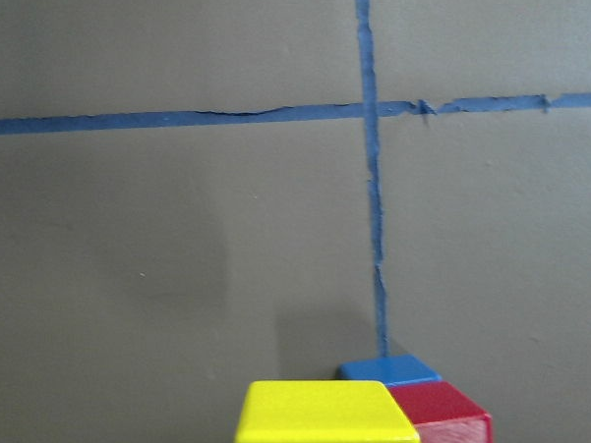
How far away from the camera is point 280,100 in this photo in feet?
0.995

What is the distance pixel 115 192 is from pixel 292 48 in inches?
5.86

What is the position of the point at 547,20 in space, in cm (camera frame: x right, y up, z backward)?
(17.7, 14.2, -32.5)

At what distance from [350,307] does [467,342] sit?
0.085 meters

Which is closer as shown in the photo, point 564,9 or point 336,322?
point 336,322

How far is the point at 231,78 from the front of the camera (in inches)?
11.82

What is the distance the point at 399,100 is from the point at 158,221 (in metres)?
0.179

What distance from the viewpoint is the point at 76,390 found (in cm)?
28.5

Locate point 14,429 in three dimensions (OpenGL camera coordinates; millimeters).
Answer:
(-176, -130, -280)

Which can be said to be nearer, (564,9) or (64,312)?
(64,312)

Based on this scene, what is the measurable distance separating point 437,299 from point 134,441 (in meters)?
0.218

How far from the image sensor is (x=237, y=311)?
29.7cm

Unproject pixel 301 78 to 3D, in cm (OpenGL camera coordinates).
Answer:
(0.4, 9.5, -30.5)

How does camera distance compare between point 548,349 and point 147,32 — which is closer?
point 147,32

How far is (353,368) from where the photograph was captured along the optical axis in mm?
291

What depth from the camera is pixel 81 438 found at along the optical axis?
28.4 cm

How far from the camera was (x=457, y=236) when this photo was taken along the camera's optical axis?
31.4cm

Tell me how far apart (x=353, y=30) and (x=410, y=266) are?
0.537ft

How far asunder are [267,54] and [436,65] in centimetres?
11.5

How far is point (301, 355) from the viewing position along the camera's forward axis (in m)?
0.301

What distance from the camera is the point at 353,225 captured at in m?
0.306
